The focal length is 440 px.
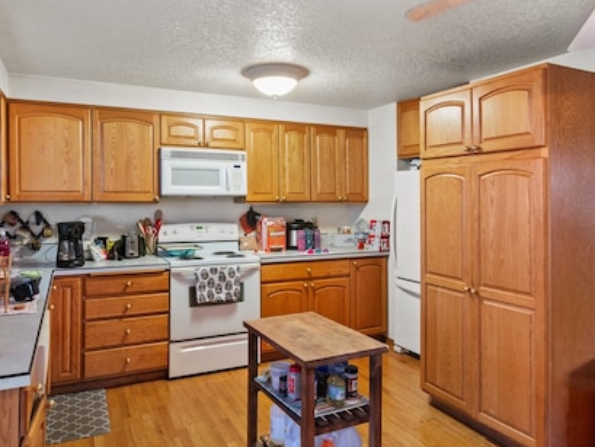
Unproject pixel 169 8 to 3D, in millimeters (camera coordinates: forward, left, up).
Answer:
(2112, 629, 1058)

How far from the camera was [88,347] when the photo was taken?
125 inches

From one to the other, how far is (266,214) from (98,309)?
6.19ft

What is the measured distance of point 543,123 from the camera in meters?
2.22

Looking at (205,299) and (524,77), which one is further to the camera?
(205,299)

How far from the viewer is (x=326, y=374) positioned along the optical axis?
2.06 metres

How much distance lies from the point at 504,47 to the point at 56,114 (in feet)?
10.5

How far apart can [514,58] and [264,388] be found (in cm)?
262

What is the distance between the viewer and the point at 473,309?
2.65m

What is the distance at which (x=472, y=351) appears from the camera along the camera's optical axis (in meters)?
2.66

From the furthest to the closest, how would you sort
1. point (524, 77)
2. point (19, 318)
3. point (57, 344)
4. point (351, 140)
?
point (351, 140)
point (57, 344)
point (524, 77)
point (19, 318)

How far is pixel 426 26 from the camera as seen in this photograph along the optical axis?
7.78 ft

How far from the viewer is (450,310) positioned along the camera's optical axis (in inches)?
111

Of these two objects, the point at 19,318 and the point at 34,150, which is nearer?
the point at 19,318

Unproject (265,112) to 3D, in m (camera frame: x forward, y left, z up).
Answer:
(4.15, 0.31, 1.05)

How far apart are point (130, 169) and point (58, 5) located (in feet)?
5.41

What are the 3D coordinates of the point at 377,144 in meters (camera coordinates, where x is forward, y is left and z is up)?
(4.57, -0.82, 0.82)

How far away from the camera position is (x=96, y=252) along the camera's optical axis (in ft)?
11.3

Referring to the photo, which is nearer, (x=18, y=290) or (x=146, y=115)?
(x=18, y=290)

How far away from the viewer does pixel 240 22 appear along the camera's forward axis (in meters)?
2.29

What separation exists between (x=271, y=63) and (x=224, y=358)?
2.31 meters

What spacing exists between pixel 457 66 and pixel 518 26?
0.73m

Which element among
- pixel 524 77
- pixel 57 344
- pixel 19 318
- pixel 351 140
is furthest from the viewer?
pixel 351 140
